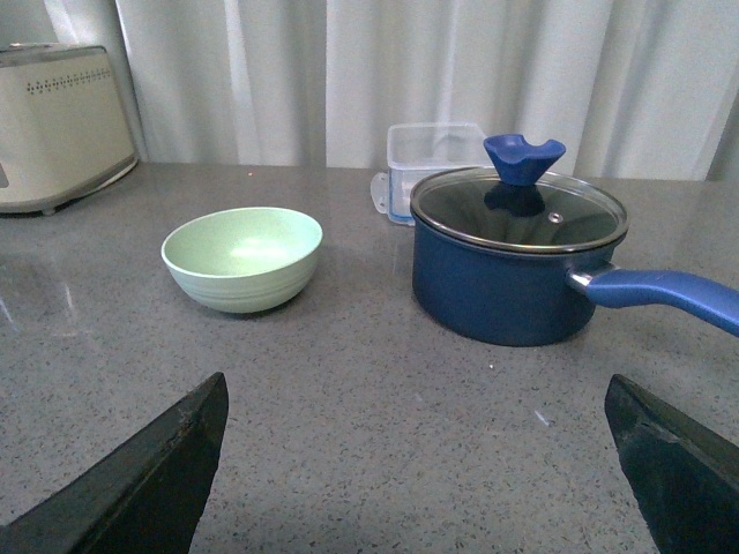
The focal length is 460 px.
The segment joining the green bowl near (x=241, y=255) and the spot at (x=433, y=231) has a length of 7.9 in.
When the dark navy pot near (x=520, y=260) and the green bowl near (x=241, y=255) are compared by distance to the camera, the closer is the dark navy pot.
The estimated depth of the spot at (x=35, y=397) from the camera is 12.1 in.
